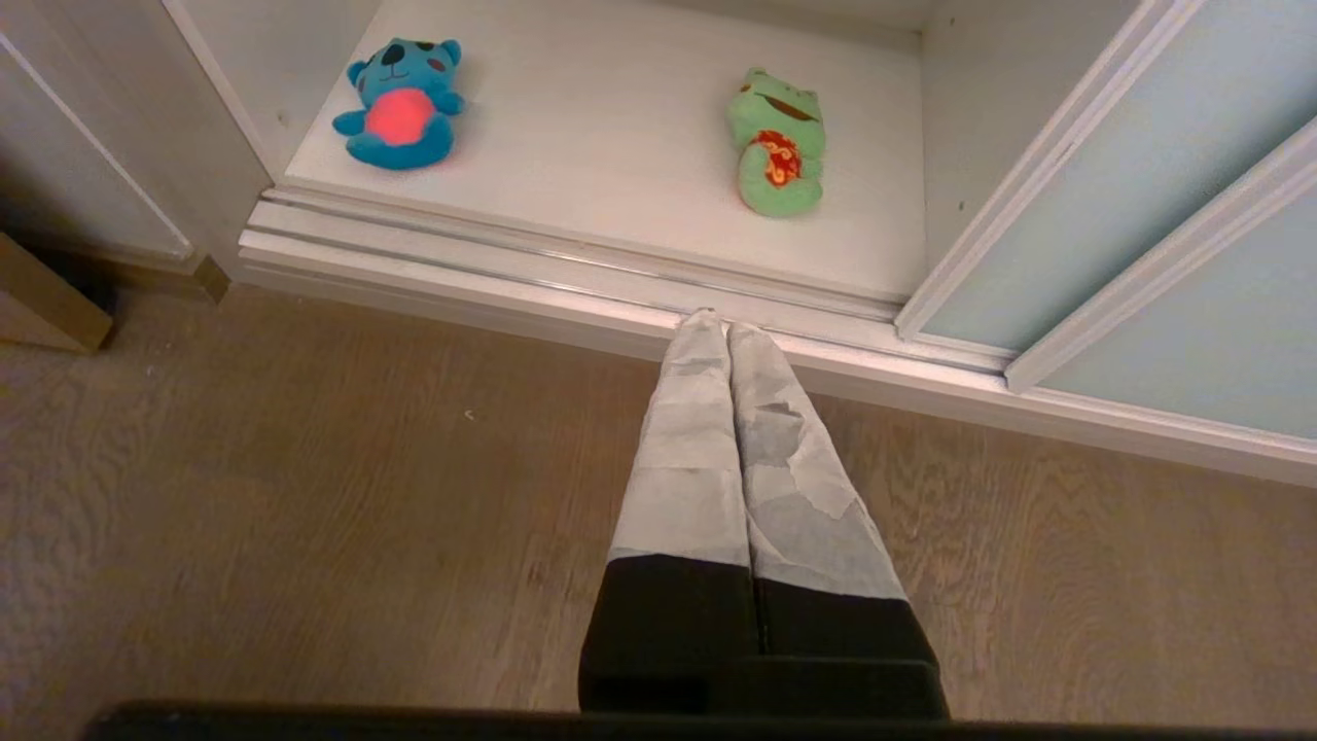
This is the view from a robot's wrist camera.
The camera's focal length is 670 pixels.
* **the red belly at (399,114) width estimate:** 6.3 cm.
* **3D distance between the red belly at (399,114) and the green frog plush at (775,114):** 42.6 cm.
